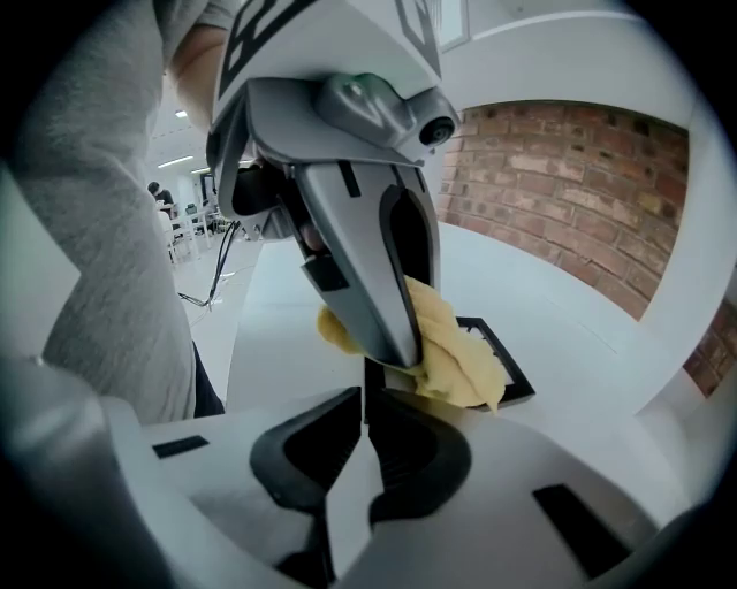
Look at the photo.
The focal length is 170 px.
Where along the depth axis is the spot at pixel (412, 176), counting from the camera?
about 9.9 centimetres
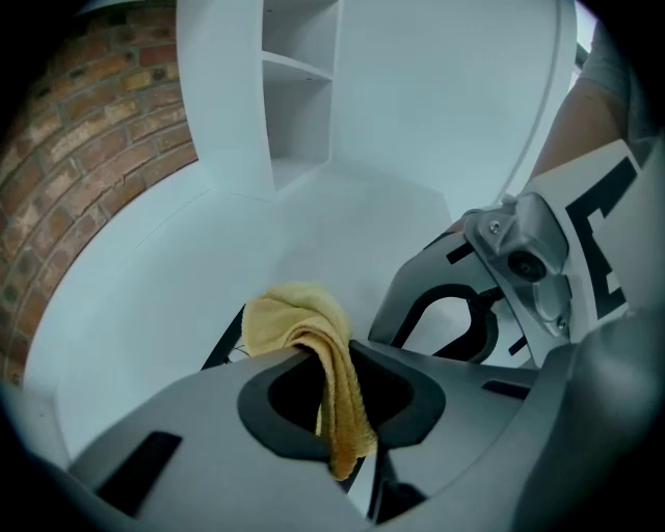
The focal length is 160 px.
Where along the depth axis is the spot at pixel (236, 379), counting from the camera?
about 5.1 centimetres
